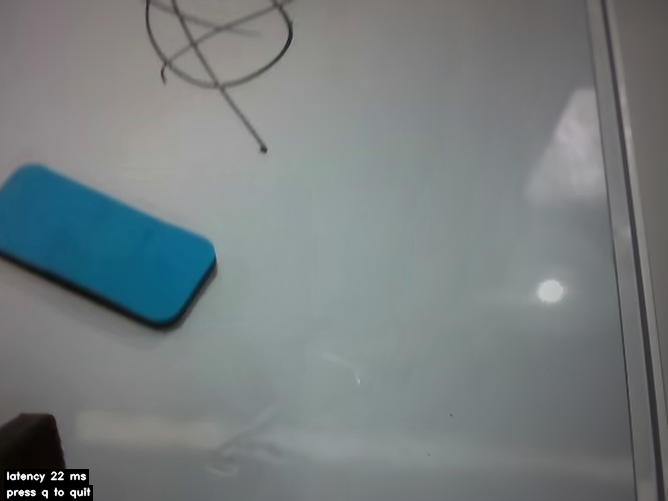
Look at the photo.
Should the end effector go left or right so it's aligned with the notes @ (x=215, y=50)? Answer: Pretty sure it's left.
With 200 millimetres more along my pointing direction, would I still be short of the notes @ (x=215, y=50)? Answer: Yep
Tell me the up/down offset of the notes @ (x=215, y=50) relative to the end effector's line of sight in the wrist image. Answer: About 42 millimetres up.
